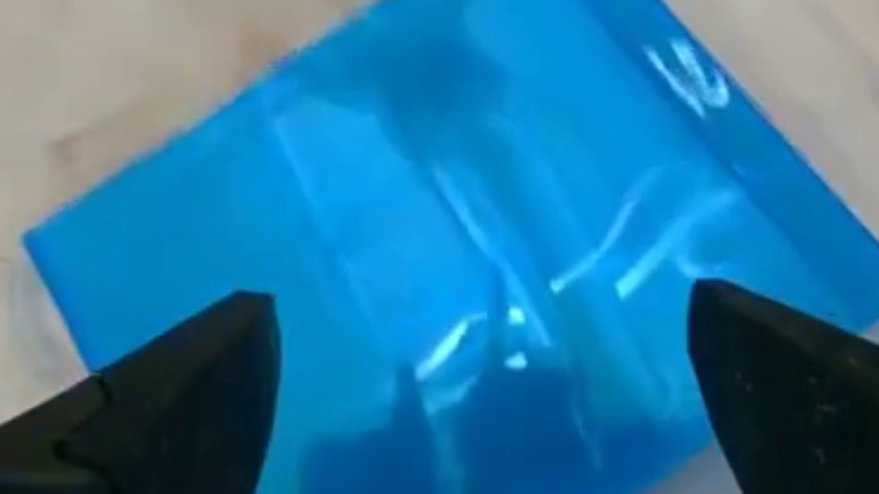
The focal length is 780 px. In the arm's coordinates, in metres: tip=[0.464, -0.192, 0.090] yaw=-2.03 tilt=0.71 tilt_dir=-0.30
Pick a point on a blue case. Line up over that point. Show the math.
Blue case: at (459, 281)
Spot straight below the gripper: (507, 366)
Gap right in the image ≈ -0.012 m
Gap up in the image ≈ 0.021 m
Image right, in the arm's axes = (cos(yaw), sin(yaw)) = (cos(-2.03), sin(-2.03)) = (-0.443, -0.896)
Image up, in the arm's axes = (-sin(yaw), cos(yaw)) = (0.896, -0.443)
Move = gap right × image right + gap up × image up = -0.012 × (-0.443, -0.896) + 0.021 × (0.896, -0.443) = (0.024, 0.001) m
Target = tip + move = (0.464, -0.192) + (0.024, 0.001) = (0.488, -0.191) m
Distance to move = √(0.024² + 0.001²) = 0.024 m
Already lined up (within 0.02 m)? 0.024 ≥ 0.02, so no
